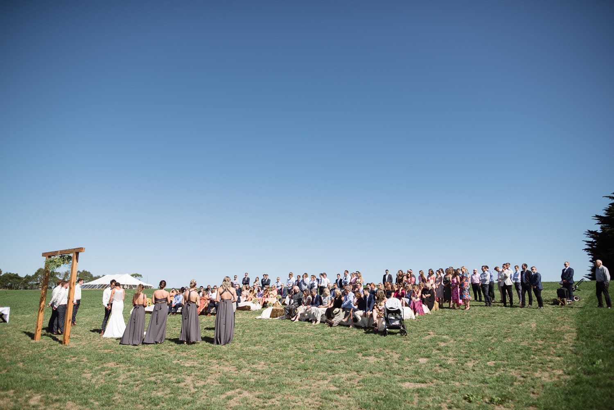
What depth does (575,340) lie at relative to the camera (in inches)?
376

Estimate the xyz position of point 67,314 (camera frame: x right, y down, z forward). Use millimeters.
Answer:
(-8009, 3672, 11336)

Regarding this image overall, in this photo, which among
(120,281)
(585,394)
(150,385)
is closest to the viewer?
(585,394)

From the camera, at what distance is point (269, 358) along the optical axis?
9875 mm

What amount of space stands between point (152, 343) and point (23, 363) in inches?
139

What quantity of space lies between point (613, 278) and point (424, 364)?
3755 centimetres

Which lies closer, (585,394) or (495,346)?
(585,394)

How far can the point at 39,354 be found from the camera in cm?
1011

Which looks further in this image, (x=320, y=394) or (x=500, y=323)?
(x=500, y=323)

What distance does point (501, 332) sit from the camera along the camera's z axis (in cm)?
1155

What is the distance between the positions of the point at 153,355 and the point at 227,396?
434 cm

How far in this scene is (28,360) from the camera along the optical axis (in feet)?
30.8

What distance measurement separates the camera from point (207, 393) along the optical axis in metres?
7.19

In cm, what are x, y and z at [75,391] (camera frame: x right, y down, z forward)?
(-488, 394, 714)

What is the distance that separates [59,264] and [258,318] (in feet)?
29.5

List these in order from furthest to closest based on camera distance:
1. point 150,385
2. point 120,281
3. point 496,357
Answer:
point 120,281 → point 496,357 → point 150,385

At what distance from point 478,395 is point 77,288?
16049 millimetres

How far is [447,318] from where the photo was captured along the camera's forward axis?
48.3 ft

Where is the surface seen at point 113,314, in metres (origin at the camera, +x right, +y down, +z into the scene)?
(-7.52, 4.26, 13.20)

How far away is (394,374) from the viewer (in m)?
8.20

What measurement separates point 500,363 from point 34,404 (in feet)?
33.6

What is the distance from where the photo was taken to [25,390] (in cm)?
714
